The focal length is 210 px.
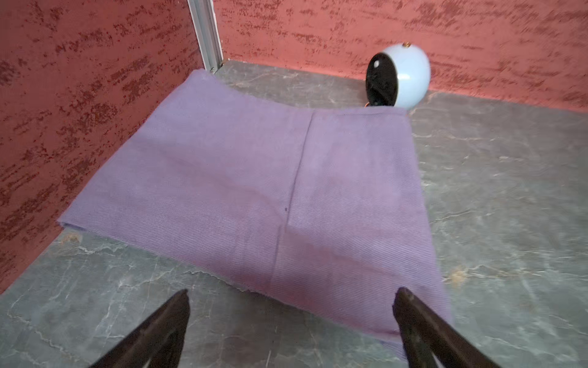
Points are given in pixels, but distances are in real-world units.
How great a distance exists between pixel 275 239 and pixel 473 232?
0.217 meters

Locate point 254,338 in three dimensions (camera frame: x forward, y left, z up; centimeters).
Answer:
(16.5, 3.0, -11.6)

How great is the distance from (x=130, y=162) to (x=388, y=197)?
0.931 ft

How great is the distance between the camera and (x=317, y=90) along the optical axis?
1.292ft

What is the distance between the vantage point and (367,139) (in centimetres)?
27.4

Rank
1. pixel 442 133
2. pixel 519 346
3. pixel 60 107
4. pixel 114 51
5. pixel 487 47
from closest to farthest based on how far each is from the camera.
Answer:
pixel 519 346 → pixel 60 107 → pixel 114 51 → pixel 442 133 → pixel 487 47

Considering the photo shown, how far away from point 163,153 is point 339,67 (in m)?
0.384

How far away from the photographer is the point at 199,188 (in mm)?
214

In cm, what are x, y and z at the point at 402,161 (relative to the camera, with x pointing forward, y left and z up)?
(25.2, -13.4, 2.4)

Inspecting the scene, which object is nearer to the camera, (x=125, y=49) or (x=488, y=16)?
(x=125, y=49)

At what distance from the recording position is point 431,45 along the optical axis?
0.383 metres

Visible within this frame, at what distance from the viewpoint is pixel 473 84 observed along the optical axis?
41.3 cm

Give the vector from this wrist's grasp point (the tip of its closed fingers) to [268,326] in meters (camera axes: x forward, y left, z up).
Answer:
(0.075, 0.018, -0.059)

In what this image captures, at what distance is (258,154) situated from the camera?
0.262 meters

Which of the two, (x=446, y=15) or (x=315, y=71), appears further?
(x=315, y=71)

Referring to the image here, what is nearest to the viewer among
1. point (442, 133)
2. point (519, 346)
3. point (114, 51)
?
point (519, 346)

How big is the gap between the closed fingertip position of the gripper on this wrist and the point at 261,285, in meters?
0.075

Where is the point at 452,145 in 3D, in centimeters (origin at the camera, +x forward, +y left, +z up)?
(31.1, -24.2, 5.2)

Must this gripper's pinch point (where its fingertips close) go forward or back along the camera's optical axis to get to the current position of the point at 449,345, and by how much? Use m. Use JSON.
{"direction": "back", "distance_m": 0.031}

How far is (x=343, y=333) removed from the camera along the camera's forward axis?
167 mm

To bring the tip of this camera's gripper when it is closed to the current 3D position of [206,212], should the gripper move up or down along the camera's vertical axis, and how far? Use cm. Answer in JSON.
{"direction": "up", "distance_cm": 2.4}

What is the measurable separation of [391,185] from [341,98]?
20.5 cm

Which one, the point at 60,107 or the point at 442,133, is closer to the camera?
the point at 60,107

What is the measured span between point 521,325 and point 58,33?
51.8cm

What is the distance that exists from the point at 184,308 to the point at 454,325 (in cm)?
20.9

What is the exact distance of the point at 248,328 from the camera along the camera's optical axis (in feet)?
0.552

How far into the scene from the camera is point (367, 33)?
39.4 centimetres
